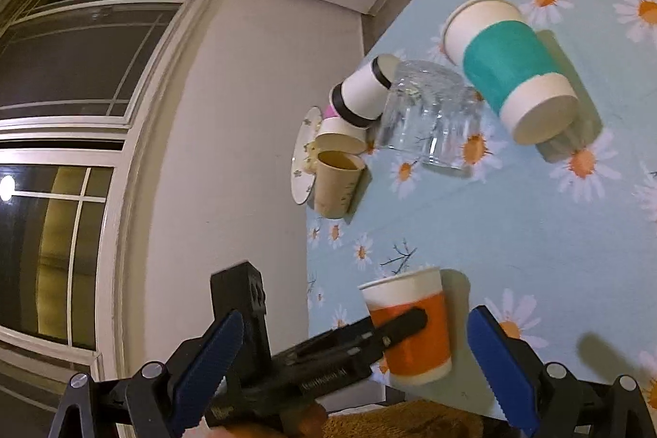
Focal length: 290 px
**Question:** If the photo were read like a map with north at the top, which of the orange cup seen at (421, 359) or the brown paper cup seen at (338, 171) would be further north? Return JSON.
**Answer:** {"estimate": "the brown paper cup"}

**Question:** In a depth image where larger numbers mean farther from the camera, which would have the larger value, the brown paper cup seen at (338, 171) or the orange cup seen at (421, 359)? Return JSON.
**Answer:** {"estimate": "the brown paper cup"}

